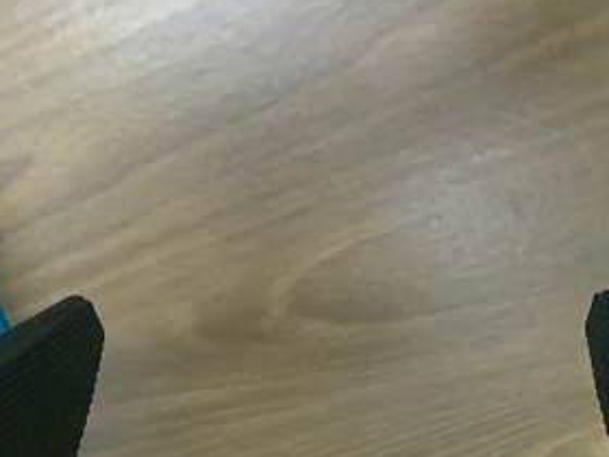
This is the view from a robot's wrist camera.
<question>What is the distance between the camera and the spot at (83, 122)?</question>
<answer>About 24.7 centimetres.</answer>
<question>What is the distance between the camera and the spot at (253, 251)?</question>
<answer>About 24.6 centimetres.</answer>
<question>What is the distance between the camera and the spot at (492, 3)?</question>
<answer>About 19.4 centimetres.</answer>
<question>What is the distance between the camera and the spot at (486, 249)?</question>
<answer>About 22.1 centimetres.</answer>
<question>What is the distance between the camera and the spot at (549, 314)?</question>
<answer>About 22.2 centimetres.</answer>
